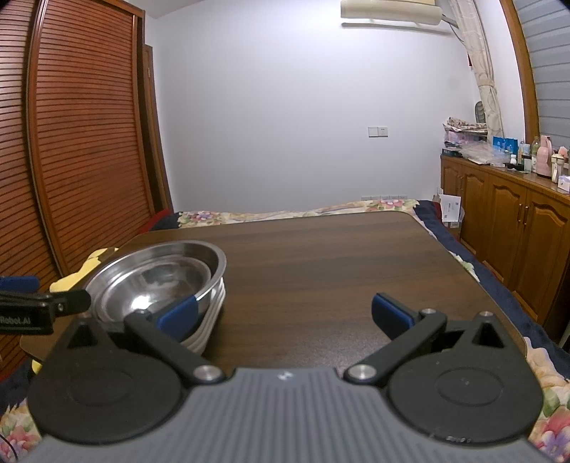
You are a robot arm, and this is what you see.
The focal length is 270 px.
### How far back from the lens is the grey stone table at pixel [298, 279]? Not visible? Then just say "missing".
missing

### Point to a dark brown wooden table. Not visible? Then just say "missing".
[320, 270]

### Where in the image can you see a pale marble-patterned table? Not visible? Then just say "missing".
missing

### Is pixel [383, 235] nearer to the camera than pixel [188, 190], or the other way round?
Pixel [383, 235]

